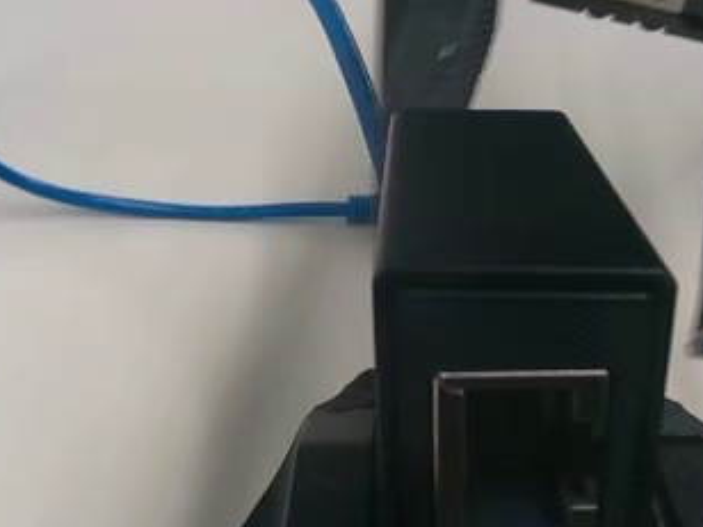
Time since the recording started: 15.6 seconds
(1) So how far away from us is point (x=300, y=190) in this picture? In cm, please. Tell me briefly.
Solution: 31.3 cm, roughly.
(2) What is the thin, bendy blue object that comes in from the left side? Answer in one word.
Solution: Cable
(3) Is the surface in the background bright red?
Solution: No, the surface is whitish.
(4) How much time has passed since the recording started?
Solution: 15.6 seconds have passed since the recording started.
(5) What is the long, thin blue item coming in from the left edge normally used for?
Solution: Carrying data or power
